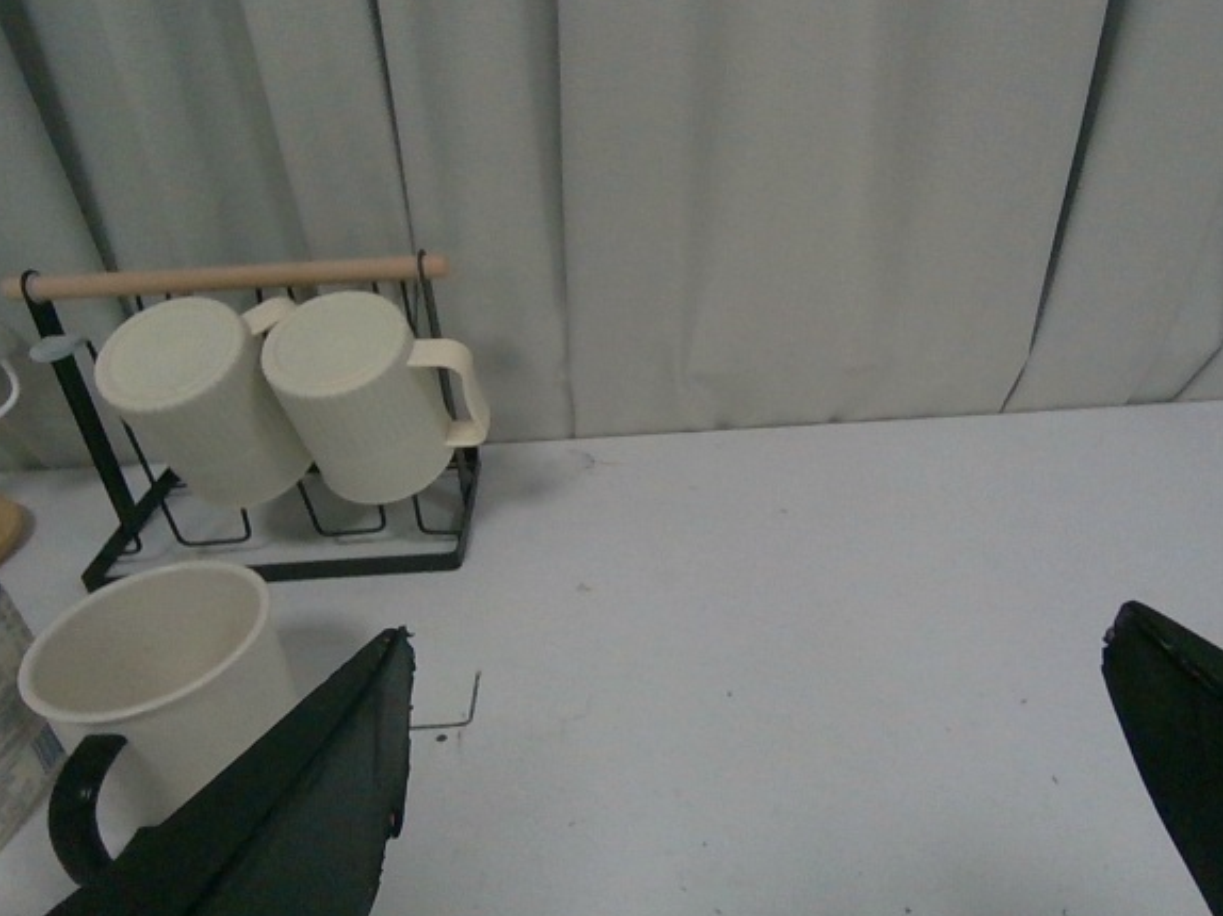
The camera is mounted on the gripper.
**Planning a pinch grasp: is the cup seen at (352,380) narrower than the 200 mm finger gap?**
Yes.

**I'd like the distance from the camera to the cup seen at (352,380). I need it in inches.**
The camera is 16.5 in from the cup seen at (352,380).

